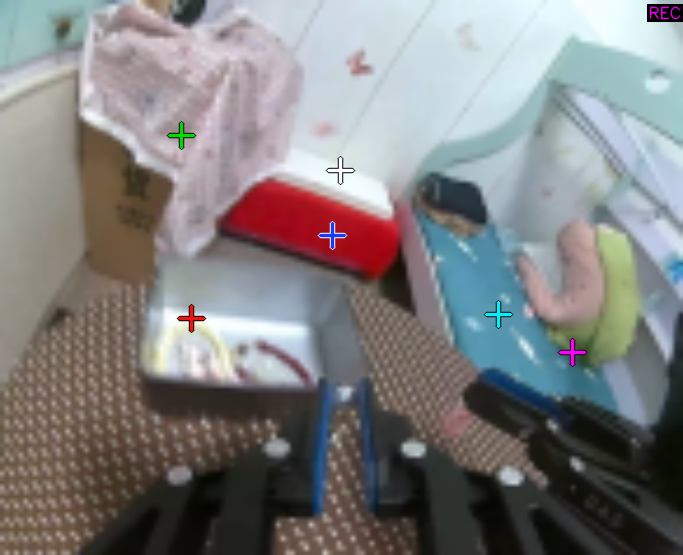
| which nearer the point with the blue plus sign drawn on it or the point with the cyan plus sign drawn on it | the point with the cyan plus sign drawn on it |
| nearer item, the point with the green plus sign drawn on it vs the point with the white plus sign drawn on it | the point with the green plus sign drawn on it |
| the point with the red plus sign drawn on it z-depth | 24.1 cm |
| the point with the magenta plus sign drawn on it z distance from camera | 114.1 cm |
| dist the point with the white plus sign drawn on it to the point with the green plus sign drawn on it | 92.4 cm |
